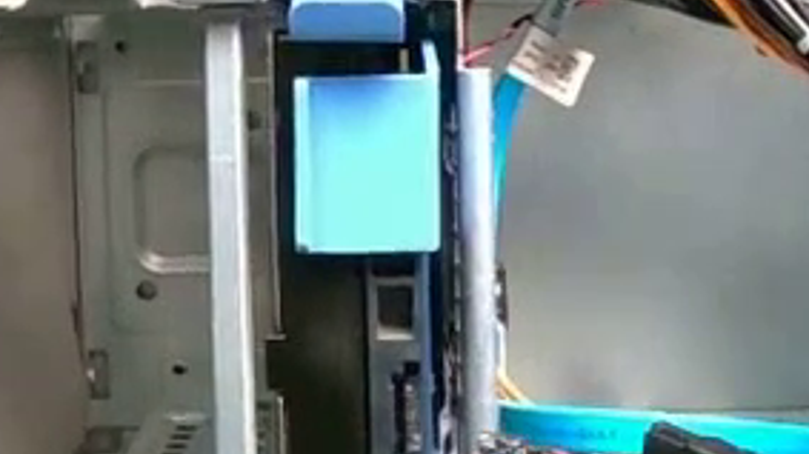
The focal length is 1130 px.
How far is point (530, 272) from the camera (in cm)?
32.8
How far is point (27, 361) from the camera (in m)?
0.26
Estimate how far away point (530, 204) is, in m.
0.33
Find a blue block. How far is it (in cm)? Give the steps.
Position in the image: (364, 129)
Edges: (365, 77), (370, 251)
Size in pixels = √((370 - 365)² + (251 - 77)²) = 174 px
Physical size ≈ 2.6 cm
Depth = focal length × physical size / size in pixels = 1130 × 2.6 / 174 = 16.9 cm
